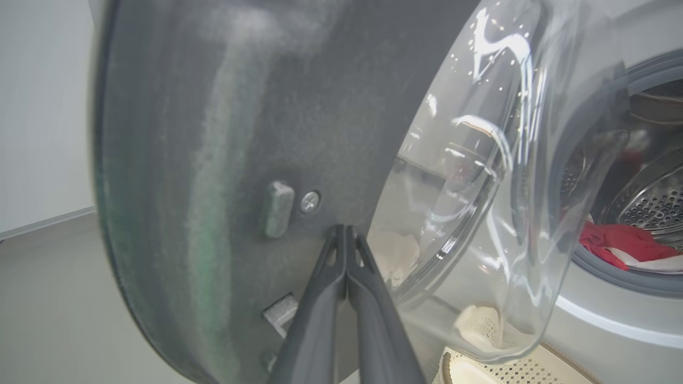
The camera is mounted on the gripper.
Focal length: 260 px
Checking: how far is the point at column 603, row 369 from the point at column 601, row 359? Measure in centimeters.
1.8

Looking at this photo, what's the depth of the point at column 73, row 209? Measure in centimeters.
57.6

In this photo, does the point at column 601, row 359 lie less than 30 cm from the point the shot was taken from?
no

